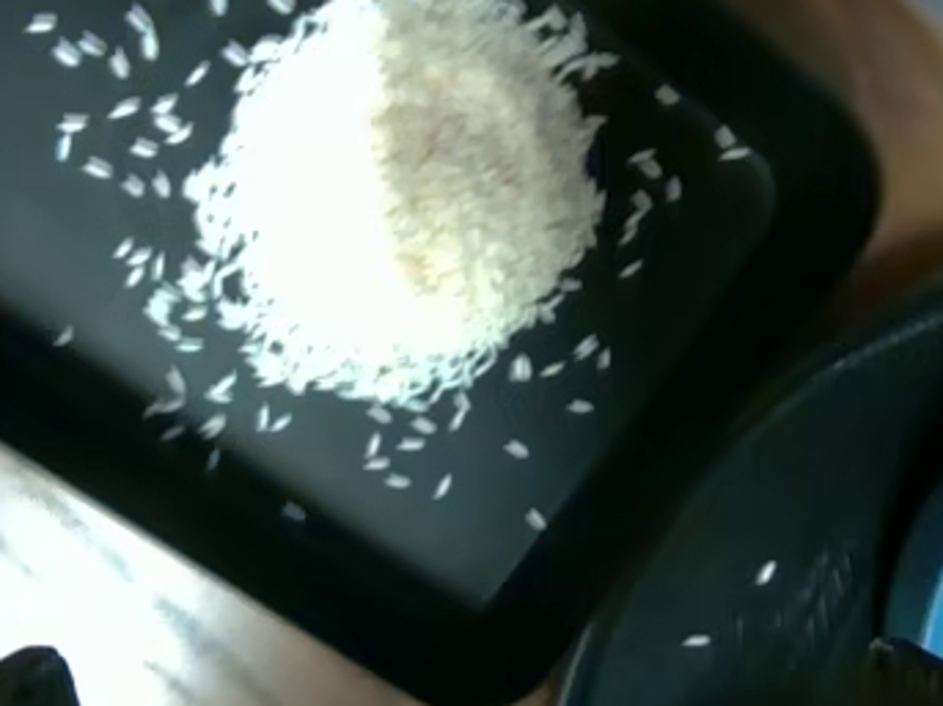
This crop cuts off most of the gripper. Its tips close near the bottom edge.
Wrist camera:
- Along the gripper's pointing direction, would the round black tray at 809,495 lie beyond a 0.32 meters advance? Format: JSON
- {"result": false}
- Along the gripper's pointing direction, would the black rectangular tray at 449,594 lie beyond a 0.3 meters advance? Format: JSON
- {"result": false}
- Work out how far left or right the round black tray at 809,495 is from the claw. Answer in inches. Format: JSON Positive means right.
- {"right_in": 4.2}
